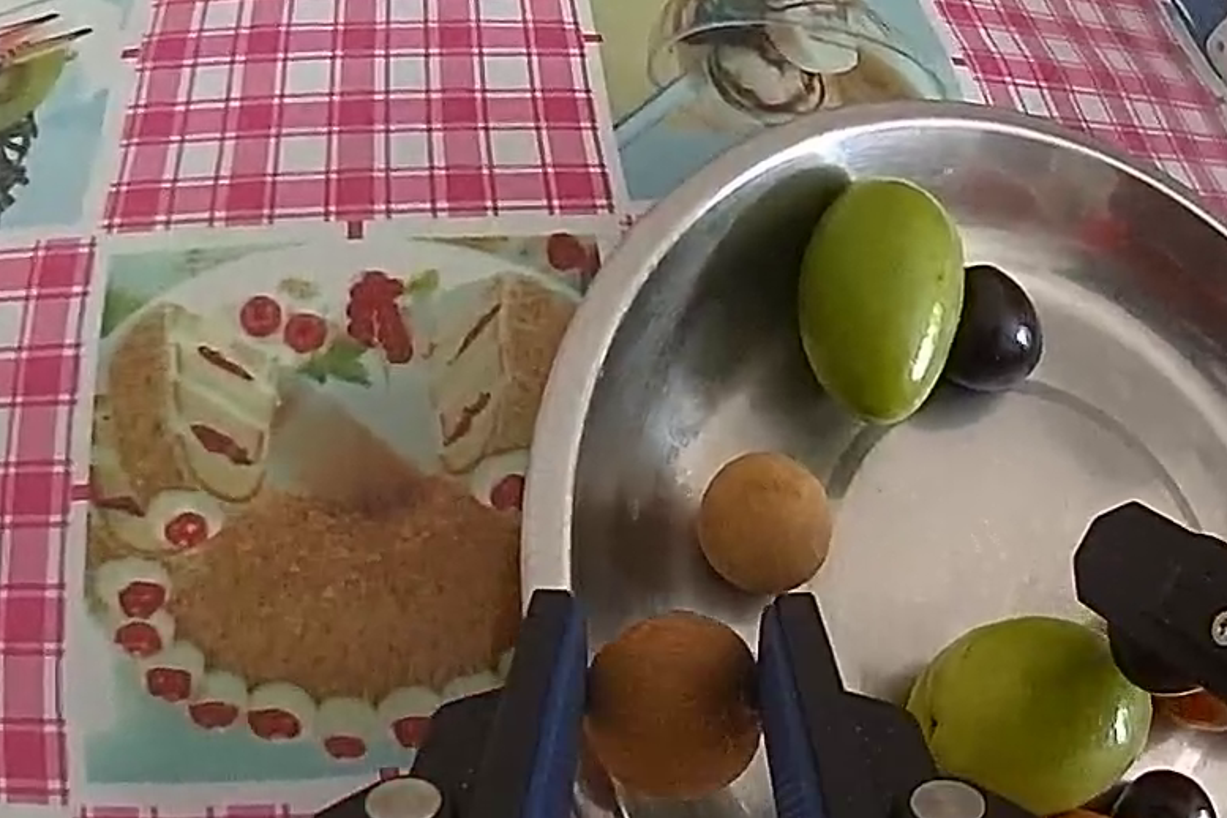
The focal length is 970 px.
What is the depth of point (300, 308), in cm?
19.6
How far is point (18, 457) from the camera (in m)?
0.165
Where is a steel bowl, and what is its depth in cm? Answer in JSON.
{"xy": [1191, 387], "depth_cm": 23.7}
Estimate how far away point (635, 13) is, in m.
0.264
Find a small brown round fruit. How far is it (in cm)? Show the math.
Pixel: (761, 531)
Opposite edges: (697, 523), (829, 523)
Size in the image = 829 - 697 = 132 px
Real size ≈ 2.5 cm
Distance = focal length * real size / size in the image = 970 * 2.5 / 132 = 18.4 cm
